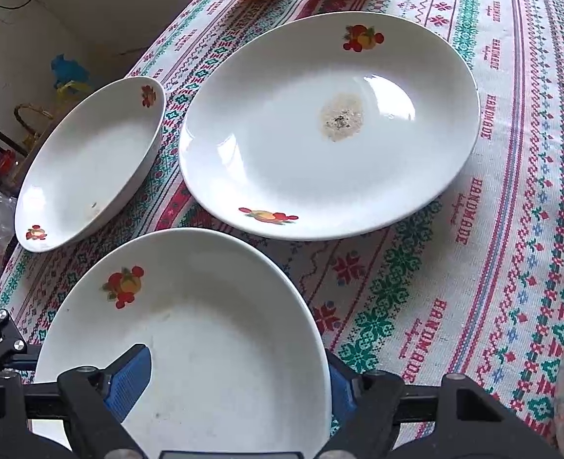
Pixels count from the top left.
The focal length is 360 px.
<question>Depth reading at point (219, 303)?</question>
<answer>About 16 centimeters.</answer>
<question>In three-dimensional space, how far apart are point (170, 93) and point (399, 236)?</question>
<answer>About 25 centimeters.</answer>
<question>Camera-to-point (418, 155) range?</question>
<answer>About 19 centimeters.</answer>
